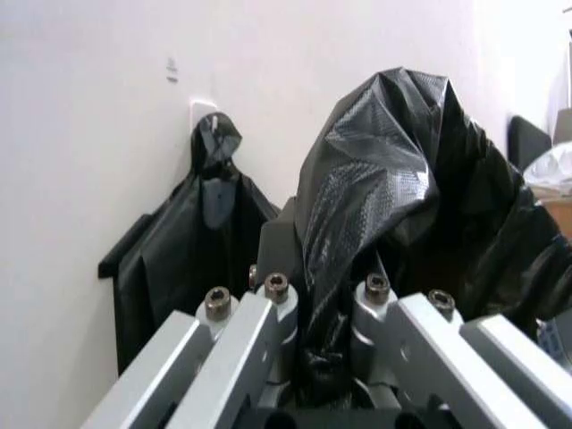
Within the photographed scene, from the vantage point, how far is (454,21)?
1220 millimetres

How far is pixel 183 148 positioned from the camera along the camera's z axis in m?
0.458

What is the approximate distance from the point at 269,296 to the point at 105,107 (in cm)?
40.1

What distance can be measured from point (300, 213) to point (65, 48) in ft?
1.340

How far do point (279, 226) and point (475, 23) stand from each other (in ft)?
5.606

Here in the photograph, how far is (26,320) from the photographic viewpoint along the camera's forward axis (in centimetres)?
33.3

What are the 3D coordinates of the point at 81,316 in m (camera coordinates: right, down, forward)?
(-0.257, 0.097, 0.367)

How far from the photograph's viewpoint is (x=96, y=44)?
0.385 meters

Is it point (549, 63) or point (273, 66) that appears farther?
point (549, 63)

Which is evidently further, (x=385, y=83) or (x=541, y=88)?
(x=541, y=88)

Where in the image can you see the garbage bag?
[392, 170]

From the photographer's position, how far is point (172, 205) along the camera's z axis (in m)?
0.415

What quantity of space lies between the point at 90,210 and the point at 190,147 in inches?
6.15

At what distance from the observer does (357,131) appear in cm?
11.0

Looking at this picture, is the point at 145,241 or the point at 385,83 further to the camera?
the point at 145,241

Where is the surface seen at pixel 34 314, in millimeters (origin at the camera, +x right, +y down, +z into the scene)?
(-292, 87, 337)

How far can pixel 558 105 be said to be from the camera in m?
2.056

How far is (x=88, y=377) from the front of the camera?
36.9 centimetres
